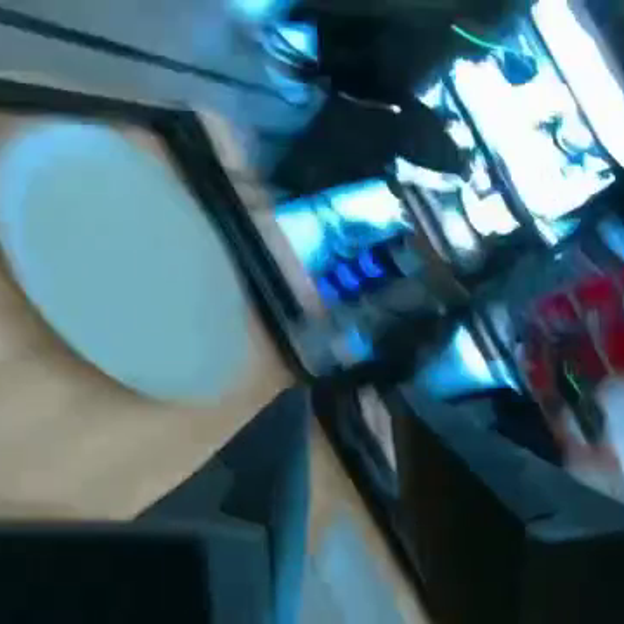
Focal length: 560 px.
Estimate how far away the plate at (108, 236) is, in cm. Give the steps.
Physical size ≈ 27.5 cm
Edge pixels: (22, 130), (222, 396)
Size in pixels = √((222 - 22)² + (396 - 130)²) = 333 px
Depth = focal length × physical size / size in pixels = 560 × 27.5 / 333 = 46.2 cm
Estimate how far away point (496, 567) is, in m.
0.065
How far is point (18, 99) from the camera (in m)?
0.450
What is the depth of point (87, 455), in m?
0.368
